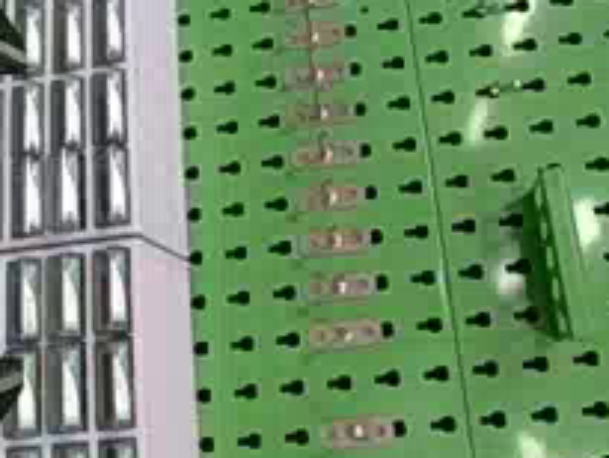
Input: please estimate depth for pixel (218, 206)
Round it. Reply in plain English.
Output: It's about 29 inches away.
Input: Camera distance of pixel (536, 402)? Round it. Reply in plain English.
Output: I'd say 25 inches.
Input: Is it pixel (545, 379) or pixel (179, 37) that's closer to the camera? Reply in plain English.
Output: Looks like pixel (545, 379).
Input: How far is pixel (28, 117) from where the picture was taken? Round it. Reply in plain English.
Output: Around 24 inches.
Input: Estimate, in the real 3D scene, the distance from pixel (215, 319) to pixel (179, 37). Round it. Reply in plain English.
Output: Close to 14 inches.
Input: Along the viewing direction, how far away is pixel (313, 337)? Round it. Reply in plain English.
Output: Looks like 27 inches.
